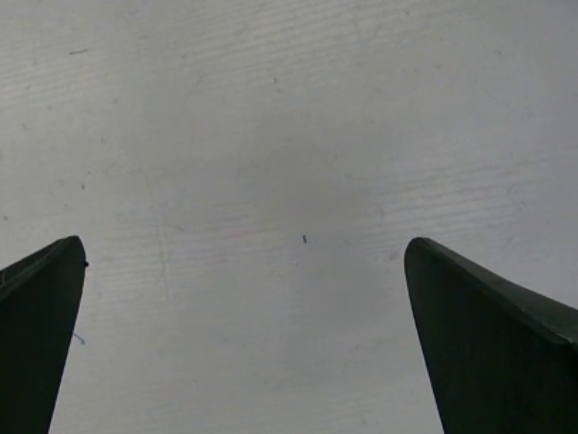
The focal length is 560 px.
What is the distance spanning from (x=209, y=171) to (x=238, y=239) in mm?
36

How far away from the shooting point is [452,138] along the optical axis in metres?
0.26

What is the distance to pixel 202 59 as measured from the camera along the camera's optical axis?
0.843 feet

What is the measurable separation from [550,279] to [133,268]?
20.2 cm

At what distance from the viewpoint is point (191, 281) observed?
0.922 feet

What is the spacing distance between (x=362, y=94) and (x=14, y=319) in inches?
7.56

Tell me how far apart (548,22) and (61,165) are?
0.24m

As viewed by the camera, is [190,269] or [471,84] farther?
[190,269]

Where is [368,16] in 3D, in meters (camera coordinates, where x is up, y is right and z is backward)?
(0.091, 0.035, -0.250)

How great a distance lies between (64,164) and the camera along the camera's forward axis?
270 mm

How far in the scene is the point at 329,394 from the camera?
0.956 feet

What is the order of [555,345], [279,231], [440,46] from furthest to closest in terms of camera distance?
1. [279,231]
2. [440,46]
3. [555,345]

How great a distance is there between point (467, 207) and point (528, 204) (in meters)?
0.03

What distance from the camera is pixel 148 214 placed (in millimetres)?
274

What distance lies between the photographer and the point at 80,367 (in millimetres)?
294

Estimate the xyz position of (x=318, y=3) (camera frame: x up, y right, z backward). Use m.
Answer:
(0.097, 0.013, -0.250)

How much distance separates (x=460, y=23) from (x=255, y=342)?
180 millimetres

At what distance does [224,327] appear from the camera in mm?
286

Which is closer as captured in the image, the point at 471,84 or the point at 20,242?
the point at 471,84

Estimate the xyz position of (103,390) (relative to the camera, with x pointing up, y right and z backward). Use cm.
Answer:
(-9.2, -9.9, -29.7)

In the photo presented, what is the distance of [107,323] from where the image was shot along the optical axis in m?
0.29

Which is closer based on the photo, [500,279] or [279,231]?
[500,279]

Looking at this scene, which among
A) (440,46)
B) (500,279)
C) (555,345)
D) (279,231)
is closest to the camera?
(555,345)
